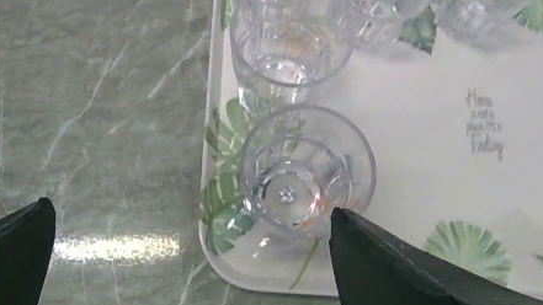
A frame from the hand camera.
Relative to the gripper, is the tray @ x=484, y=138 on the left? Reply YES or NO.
NO
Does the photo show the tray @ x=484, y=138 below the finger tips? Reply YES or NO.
NO.
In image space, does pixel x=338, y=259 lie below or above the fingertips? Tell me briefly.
In the image, pixel x=338, y=259 is below the fingertips.
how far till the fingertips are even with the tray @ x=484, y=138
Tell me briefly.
7.4 in or so.
